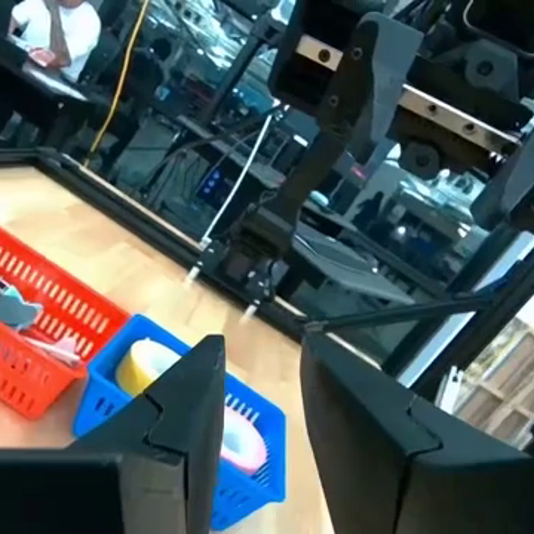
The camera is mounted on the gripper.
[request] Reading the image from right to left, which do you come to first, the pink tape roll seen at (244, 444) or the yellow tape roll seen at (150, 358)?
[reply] the pink tape roll
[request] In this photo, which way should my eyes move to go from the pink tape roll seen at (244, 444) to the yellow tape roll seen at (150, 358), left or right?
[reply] left
